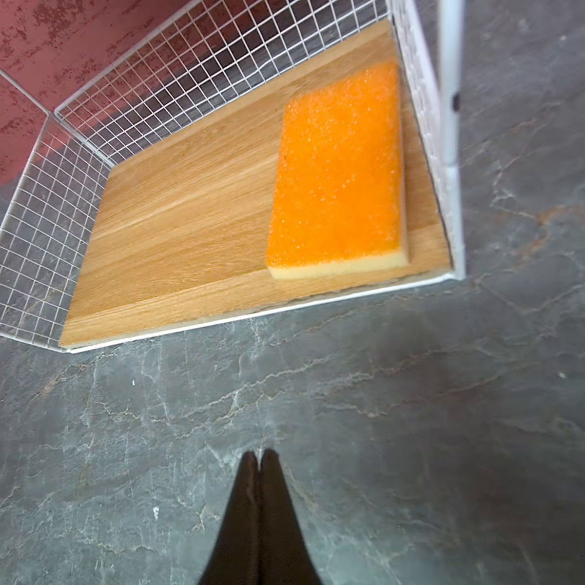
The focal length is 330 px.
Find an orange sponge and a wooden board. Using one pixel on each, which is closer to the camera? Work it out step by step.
Orange sponge: pixel (339, 218), depth ≈ 16.4 cm
Wooden board: pixel (173, 269), depth ≈ 23.9 cm
Comparison: 16.4 < 23.9
Closer: orange sponge
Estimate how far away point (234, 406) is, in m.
0.190
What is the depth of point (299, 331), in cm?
18.7
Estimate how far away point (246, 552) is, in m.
0.061
